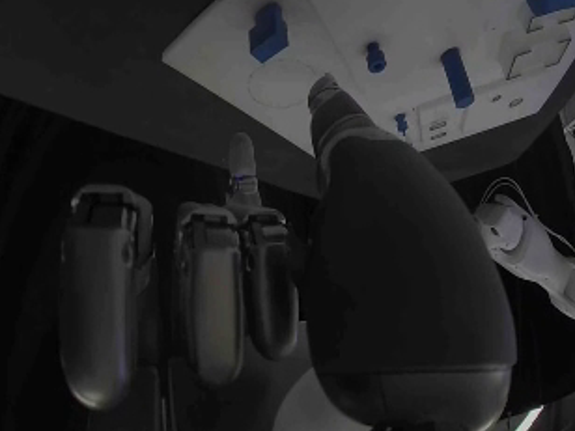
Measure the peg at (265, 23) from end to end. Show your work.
Physical size ≈ 3.1 cm
Endpoints: (263, 3), (270, 57)
Size in the image = √((270 - 263)² + (57 - 3)²) = 54 px
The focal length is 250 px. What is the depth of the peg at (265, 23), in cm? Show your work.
Distance from the camera = focal length · physical size / size in the image = 250 · 3.1 / 54 = 14.4 cm
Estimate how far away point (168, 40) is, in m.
0.16
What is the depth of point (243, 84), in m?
0.21
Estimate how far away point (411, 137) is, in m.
0.35
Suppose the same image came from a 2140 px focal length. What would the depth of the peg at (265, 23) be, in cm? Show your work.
Distance from the camera = focal length · physical size / size in the image = 2140 · 3.1 / 54 = 122.9 cm
